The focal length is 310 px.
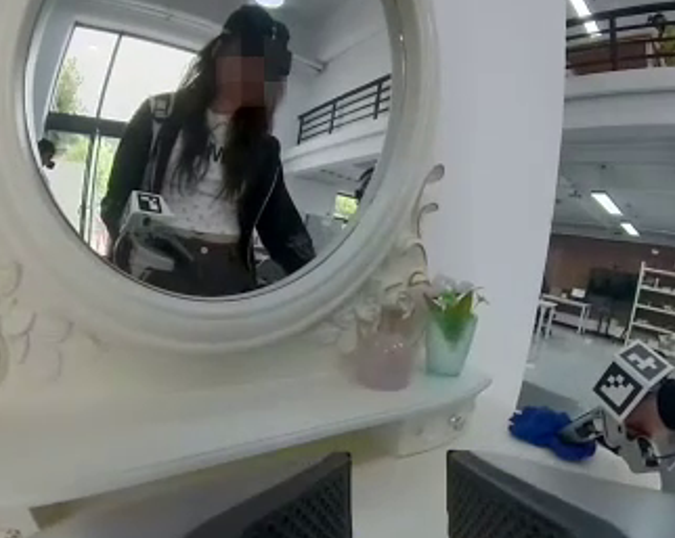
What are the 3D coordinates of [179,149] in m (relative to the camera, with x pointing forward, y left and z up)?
(0.325, 0.170, 0.126)

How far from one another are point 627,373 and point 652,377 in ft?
0.103

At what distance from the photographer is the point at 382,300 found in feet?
1.470

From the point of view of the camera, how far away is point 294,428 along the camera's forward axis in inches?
11.35

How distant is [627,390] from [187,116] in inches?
23.57

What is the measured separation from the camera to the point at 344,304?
1.406 ft

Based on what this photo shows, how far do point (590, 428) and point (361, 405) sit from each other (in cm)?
33.3

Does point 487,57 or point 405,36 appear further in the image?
point 487,57

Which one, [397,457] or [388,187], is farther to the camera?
[388,187]

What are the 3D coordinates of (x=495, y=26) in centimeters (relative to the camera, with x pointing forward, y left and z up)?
(52.9, -30.4, 52.6)

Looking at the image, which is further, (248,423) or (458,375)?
(458,375)

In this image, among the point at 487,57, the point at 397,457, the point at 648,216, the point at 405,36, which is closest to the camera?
the point at 397,457

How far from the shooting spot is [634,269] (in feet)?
11.410

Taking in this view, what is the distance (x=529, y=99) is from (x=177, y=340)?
2.820ft

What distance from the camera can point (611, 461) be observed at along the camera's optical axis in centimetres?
32.2

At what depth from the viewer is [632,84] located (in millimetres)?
1695

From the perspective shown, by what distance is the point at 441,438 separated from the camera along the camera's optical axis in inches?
15.43

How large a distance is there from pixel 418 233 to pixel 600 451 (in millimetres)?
476

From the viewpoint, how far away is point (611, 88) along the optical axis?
1853 millimetres

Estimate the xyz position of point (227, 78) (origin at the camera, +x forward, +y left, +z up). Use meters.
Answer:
(0.343, 0.132, 0.219)

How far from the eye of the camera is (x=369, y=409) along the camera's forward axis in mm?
335

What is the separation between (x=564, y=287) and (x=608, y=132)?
9.599 ft

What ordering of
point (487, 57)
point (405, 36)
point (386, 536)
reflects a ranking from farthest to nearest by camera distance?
point (487, 57), point (405, 36), point (386, 536)
